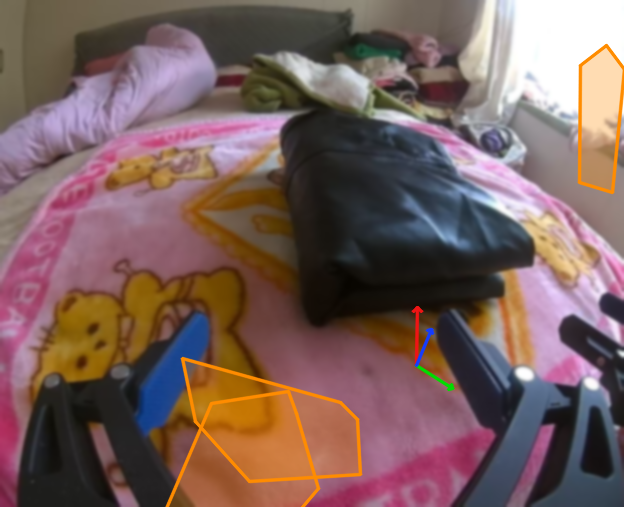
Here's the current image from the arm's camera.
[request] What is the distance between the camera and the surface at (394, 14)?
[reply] ~1.685 m
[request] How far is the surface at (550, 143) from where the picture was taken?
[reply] ~1.183 m
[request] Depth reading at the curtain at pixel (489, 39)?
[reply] ~1.196 m
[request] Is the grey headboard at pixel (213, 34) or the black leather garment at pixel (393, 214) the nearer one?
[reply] the black leather garment
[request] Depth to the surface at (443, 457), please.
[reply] ~0.130 m
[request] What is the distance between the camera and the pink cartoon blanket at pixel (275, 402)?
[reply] ~0.155 m
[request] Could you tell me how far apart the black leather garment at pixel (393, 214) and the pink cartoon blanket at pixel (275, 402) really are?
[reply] ~0.154 m
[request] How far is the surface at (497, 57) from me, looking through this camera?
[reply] ~1.201 m
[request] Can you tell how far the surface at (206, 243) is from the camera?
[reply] ~0.277 m
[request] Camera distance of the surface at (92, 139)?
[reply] ~0.566 m
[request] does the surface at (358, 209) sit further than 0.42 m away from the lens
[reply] no
